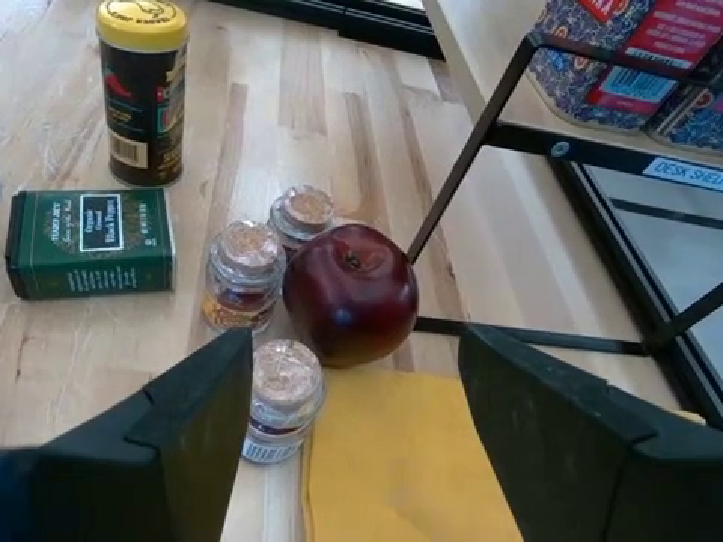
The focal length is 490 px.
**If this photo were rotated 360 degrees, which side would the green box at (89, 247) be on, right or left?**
left

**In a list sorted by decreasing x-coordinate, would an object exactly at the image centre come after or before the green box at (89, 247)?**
before

